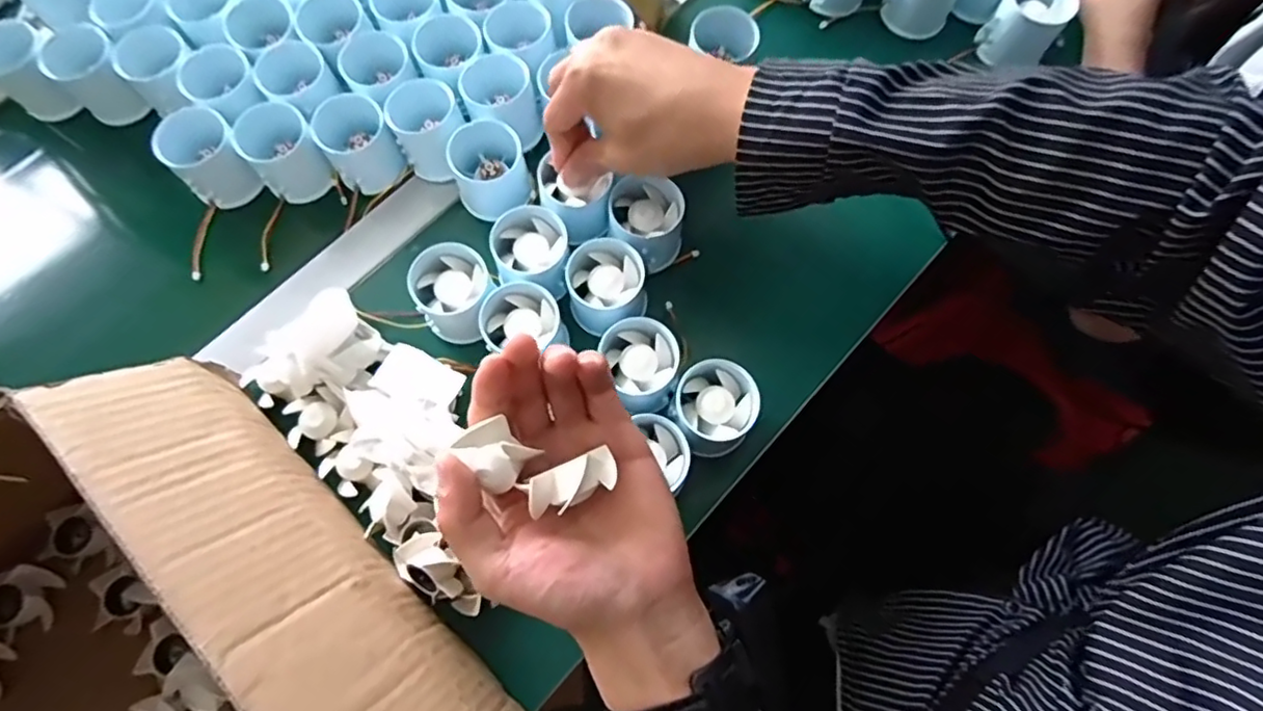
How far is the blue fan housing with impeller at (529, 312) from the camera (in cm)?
42.0
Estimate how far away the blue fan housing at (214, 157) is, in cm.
47.2
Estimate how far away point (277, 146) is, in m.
0.456
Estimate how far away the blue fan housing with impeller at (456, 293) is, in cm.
43.1
